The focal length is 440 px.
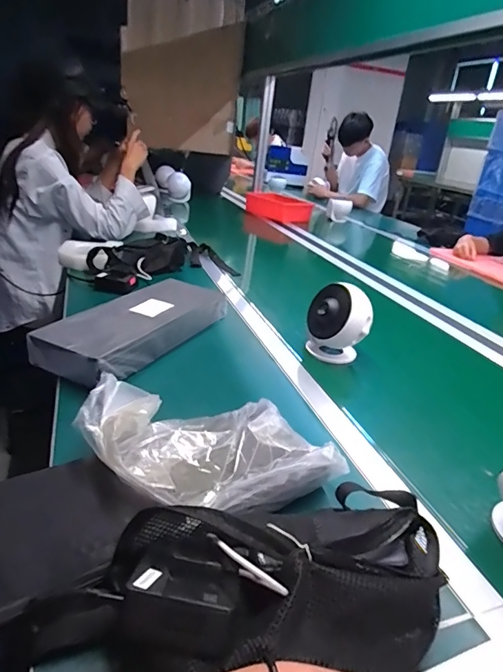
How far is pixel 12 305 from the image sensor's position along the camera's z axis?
1388mm

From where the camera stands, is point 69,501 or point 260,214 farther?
point 260,214

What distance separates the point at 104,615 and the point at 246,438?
21.6cm

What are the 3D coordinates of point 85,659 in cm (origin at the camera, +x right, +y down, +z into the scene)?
(-12.0, 23.3, 31.6)

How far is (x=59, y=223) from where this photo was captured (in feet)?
4.364

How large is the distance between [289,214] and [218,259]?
885 mm

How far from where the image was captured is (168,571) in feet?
1.077

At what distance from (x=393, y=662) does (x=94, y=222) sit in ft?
4.209

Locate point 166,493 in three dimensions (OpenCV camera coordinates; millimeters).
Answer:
(-79, 147, 409)

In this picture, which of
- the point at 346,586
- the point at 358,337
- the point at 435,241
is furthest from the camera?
the point at 435,241

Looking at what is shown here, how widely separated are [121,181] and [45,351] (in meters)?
0.842

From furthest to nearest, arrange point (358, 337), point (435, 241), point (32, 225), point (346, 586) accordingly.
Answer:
point (435, 241) > point (32, 225) > point (358, 337) > point (346, 586)

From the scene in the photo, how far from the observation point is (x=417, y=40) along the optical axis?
3.526ft

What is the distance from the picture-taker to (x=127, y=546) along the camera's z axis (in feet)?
1.179

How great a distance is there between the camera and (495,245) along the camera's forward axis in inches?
70.16

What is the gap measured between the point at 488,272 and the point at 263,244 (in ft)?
3.426

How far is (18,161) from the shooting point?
3.965 ft

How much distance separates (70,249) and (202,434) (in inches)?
32.26

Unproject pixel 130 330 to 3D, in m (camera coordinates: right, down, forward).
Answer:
(-0.192, -0.008, 0.695)

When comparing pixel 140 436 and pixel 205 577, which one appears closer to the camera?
pixel 205 577

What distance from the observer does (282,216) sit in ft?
6.585

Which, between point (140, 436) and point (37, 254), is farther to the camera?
point (37, 254)

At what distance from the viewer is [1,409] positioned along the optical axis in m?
1.717
